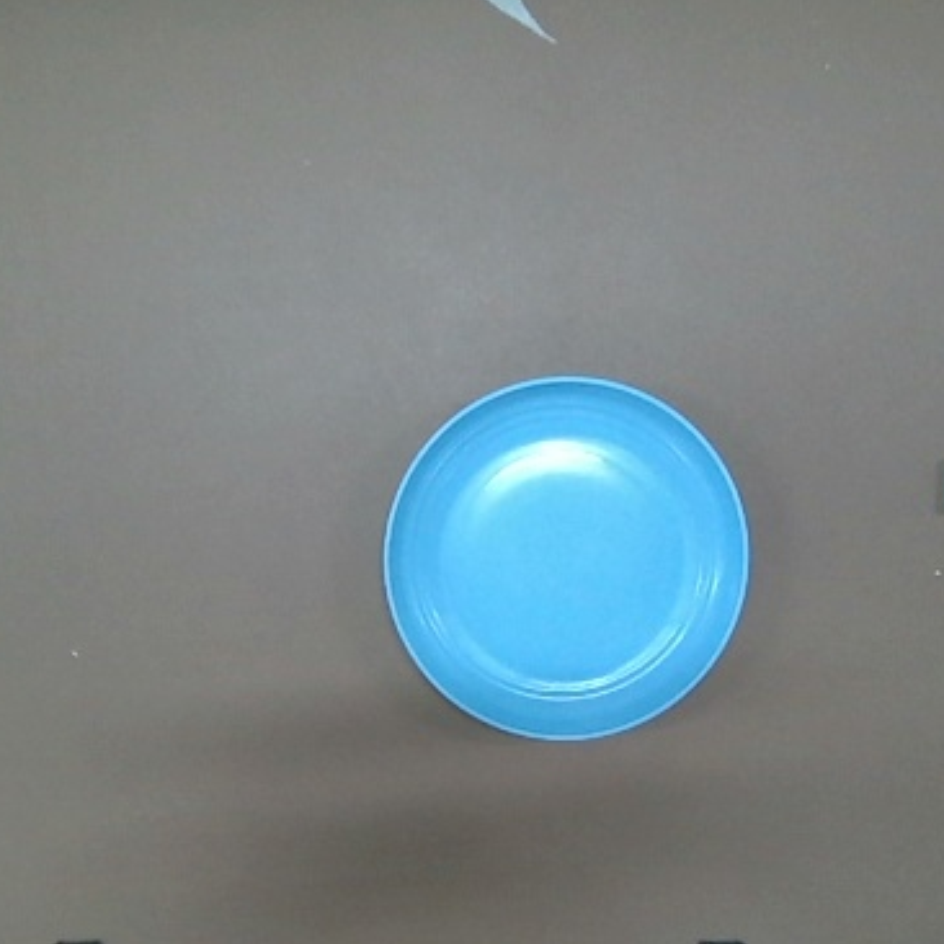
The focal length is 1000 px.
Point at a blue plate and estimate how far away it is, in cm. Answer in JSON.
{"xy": [566, 558], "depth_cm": 55.7}
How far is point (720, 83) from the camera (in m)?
0.534
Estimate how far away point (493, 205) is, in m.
0.541
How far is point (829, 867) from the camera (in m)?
0.588
